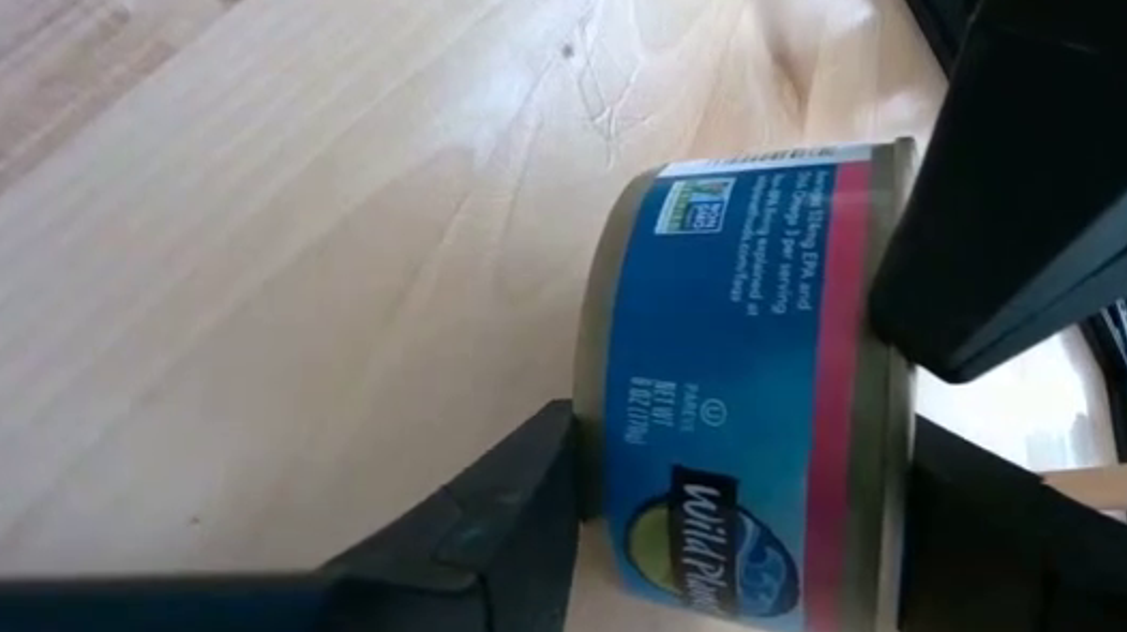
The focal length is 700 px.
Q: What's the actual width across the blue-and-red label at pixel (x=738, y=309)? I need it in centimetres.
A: 3 cm
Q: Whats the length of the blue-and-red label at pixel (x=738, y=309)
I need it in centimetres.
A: 6 cm
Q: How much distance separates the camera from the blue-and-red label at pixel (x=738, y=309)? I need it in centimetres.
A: 9 cm
